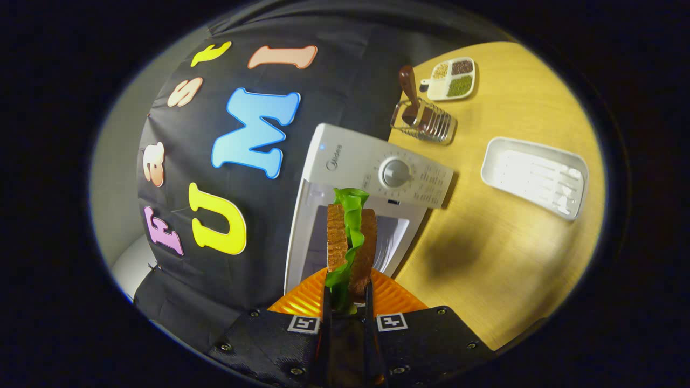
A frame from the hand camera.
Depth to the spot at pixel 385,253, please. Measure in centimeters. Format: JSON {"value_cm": 35.5}
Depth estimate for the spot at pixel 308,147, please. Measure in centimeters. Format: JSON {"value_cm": 53.5}
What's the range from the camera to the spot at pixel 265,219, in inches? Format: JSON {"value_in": 22.9}
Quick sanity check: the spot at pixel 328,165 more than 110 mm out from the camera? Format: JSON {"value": true}
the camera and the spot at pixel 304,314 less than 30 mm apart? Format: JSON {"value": false}
